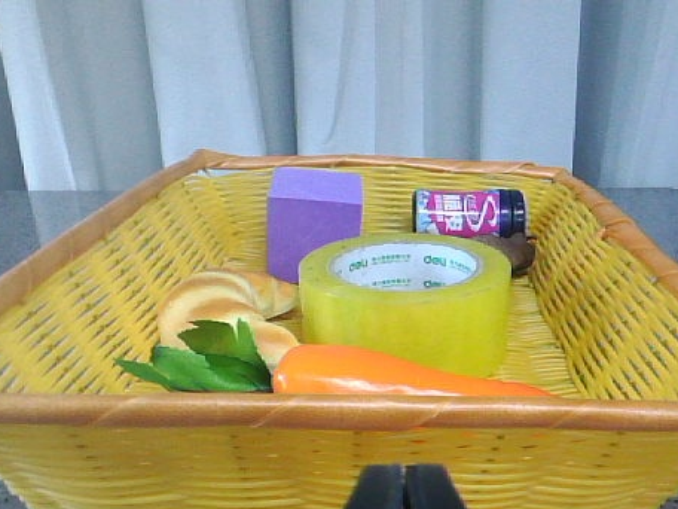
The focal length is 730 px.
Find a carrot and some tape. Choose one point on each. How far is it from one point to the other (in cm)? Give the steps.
Carrot: at (408, 377), depth ≈ 30.3 cm
Tape: at (405, 302), depth ≈ 33.1 cm
Offset across the image ≈ 3.2 cm
Depth offset = 33.1 − 30.3 = 2.8 cm
Total distance = √(offset across the image² + depth offset²) = √(3.2² + 2.8²) = 4.3 cm
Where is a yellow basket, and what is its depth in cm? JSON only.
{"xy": [631, 285], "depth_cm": 36.3}
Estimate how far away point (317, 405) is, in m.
0.216
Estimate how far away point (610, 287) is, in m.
0.383
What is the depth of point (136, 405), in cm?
21.0
